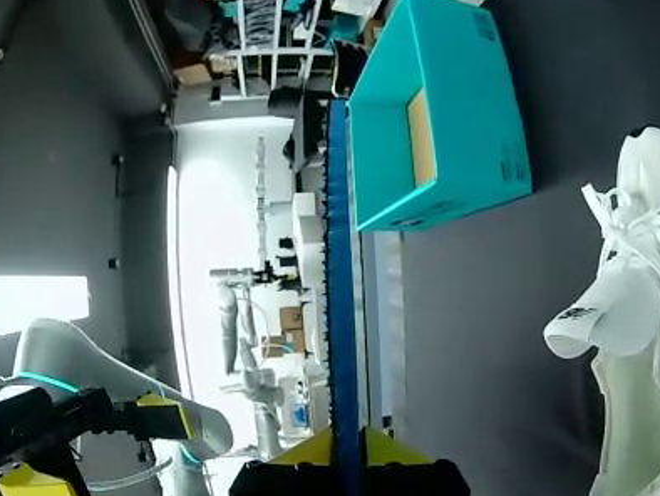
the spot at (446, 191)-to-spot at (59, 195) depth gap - 2.49 m
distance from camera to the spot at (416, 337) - 0.77 m
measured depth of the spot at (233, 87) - 4.58 m
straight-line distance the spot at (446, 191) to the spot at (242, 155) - 4.56 m
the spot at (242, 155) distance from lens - 4.59 m
